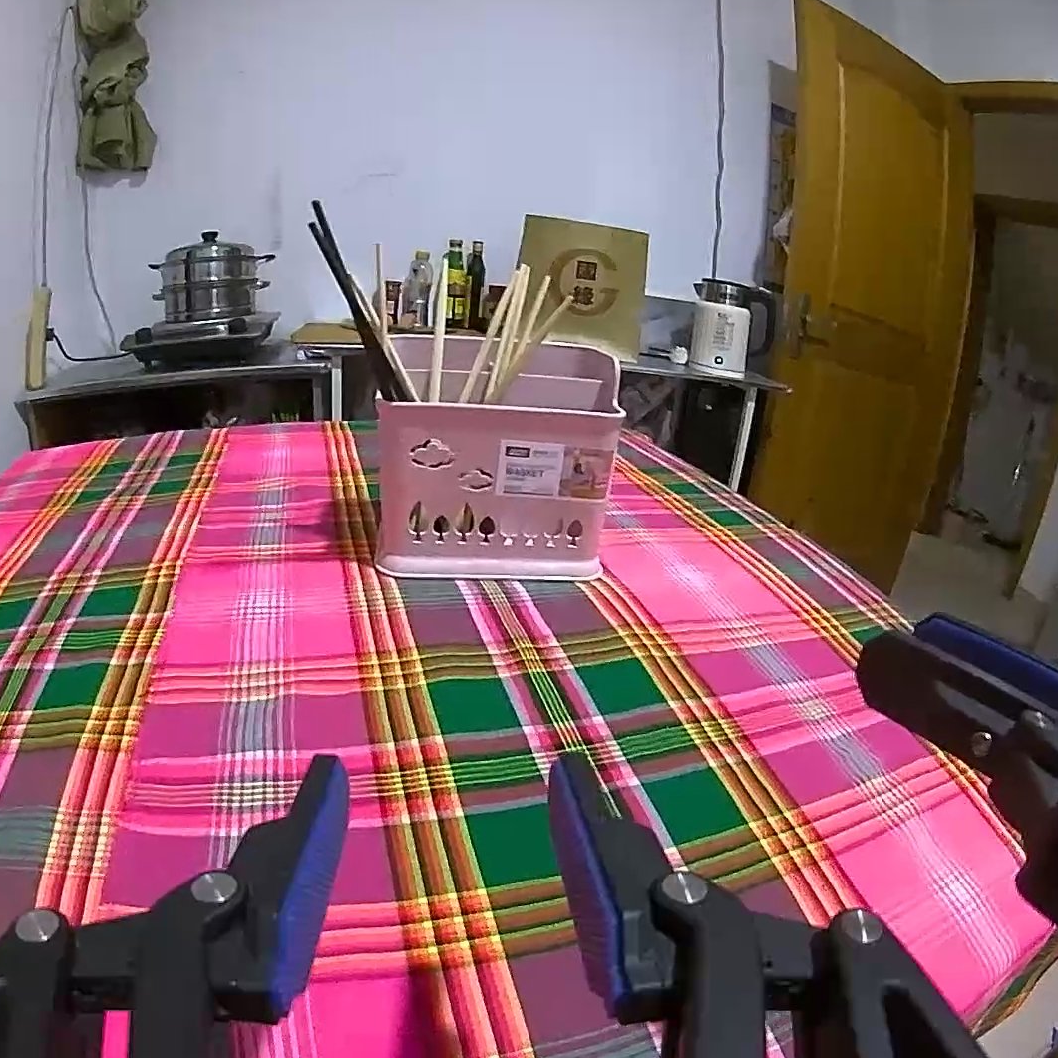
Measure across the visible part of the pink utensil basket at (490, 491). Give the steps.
Real size ≈ 14.0 cm
Edge pixels: (380, 457), (615, 460)
Size in the image = √((615 − 380)² + (460 − 457)²) = 235 px
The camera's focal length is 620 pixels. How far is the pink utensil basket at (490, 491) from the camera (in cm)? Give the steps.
Depth = focal length × real size / size in the image = 620 × 14.0 / 235 = 36.9 cm
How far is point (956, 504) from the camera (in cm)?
255.0
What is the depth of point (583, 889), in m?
0.09
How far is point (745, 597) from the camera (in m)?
0.38
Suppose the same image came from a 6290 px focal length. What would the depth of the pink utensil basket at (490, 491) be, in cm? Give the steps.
Depth = focal length × real size / size in the image = 6290 × 14.0 / 235 = 374.7 cm
